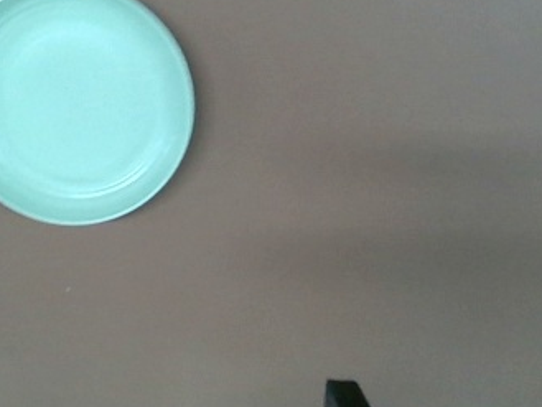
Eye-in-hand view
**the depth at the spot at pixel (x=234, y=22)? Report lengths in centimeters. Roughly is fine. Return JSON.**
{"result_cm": 51}

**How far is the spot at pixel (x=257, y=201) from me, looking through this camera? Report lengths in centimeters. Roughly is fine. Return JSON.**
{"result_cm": 56}

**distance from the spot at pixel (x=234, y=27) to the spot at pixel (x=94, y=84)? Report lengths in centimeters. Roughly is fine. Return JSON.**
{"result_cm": 12}

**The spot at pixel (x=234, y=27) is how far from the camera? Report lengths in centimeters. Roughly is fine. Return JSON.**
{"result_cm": 51}

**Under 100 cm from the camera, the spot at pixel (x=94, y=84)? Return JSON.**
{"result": true}

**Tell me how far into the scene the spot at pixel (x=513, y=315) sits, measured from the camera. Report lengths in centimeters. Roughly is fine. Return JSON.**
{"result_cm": 62}

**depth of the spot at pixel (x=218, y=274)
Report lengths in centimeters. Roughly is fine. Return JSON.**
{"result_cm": 58}

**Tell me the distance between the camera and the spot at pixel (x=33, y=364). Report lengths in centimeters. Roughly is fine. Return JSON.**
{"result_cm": 59}

